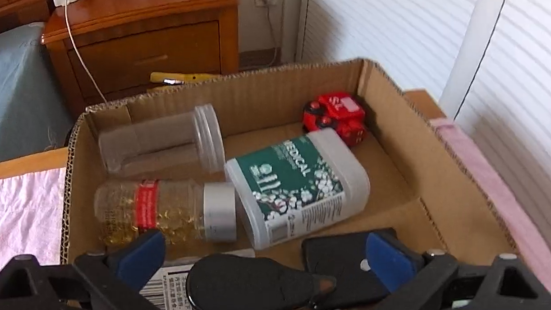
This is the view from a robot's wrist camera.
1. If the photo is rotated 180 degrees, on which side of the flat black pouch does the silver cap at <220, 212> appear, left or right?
right
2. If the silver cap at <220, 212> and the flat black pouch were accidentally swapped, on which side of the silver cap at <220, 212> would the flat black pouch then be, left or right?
left
